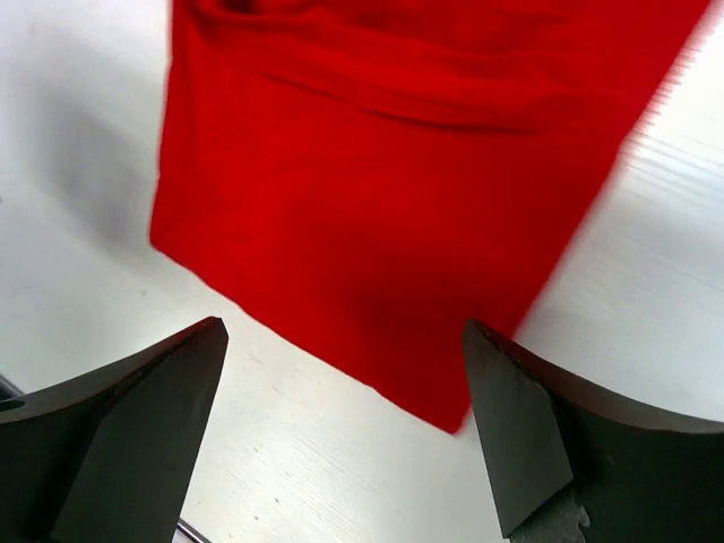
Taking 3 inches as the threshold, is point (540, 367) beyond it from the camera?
Yes.
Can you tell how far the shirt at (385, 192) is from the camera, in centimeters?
Around 22.0 centimeters.
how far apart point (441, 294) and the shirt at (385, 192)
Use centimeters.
Around 5.8 centimeters.
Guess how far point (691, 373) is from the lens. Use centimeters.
Around 20.1 centimeters.
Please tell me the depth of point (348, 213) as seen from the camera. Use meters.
Around 0.231 meters.
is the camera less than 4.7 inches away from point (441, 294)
No.
